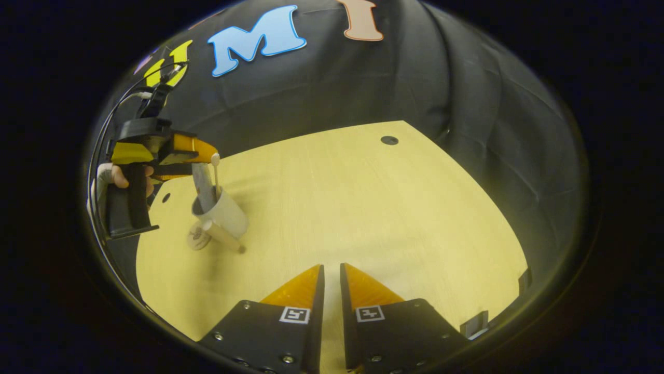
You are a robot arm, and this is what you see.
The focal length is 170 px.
Any idea how far pixel (x=447, y=240) is from pixel (x=377, y=85), in inches? Leave out the unit. 23
In this photo, does pixel (x=377, y=85) lie less than 40 inches from the point the shot was taken from? yep
pixel (x=199, y=133) vs pixel (x=399, y=279), which is further away pixel (x=199, y=133)
